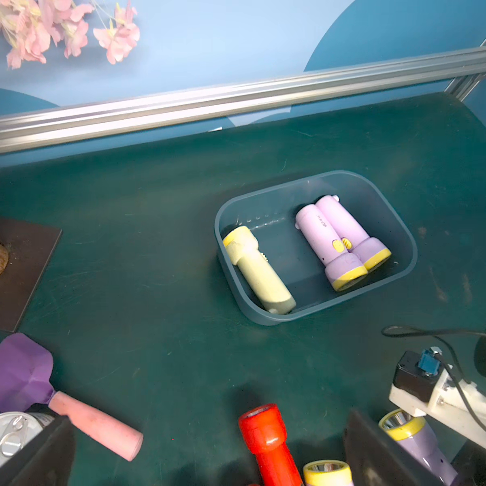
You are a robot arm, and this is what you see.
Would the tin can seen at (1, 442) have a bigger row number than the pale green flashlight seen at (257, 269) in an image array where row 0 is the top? yes
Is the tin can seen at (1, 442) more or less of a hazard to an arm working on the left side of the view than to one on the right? more
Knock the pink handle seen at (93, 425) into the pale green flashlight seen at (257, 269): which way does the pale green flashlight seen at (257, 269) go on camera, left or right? right
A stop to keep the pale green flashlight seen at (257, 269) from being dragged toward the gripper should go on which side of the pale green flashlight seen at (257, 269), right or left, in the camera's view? left
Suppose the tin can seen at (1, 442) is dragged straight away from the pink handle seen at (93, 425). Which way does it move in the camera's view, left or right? left
